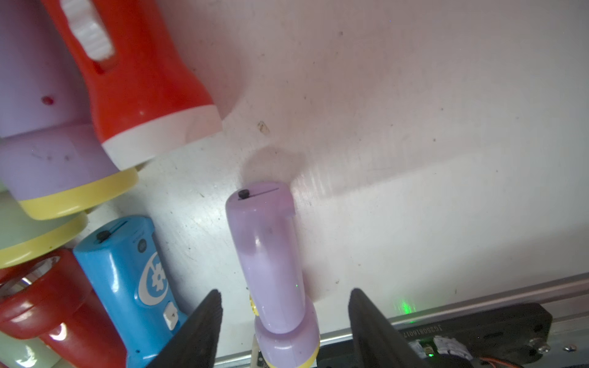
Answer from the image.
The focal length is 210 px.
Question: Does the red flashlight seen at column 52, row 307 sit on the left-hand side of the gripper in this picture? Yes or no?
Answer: yes

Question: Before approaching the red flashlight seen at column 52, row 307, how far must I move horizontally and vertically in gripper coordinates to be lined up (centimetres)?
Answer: 15.0 left; 3.7 down

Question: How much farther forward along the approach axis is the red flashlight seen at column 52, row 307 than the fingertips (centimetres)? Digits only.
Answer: 2.1

